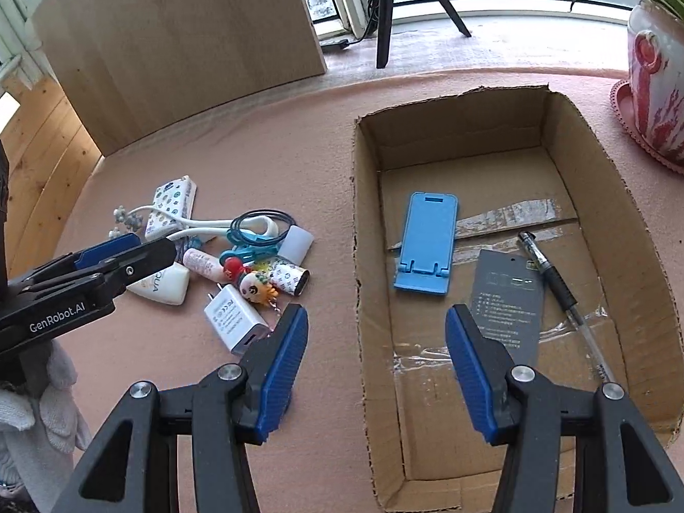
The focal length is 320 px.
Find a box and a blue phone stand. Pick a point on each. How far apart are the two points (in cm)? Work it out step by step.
Box: pixel (369, 284), depth ≈ 18.0 cm
Blue phone stand: pixel (426, 248), depth ≈ 22.2 cm
Offset across the image ≈ 4.3 cm
Depth offset = 22.2 - 18.0 = 4.2 cm
Straight-line distance = √(offset across the image² + depth offset²) = √(4.3² + 4.2²) = 6.0 cm
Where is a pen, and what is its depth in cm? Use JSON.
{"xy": [565, 294], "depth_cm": 17.8}
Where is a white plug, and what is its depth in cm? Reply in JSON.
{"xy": [235, 320], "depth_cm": 21.6}
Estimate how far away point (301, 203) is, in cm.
28.7
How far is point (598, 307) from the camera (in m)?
0.177
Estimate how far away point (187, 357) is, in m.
0.232
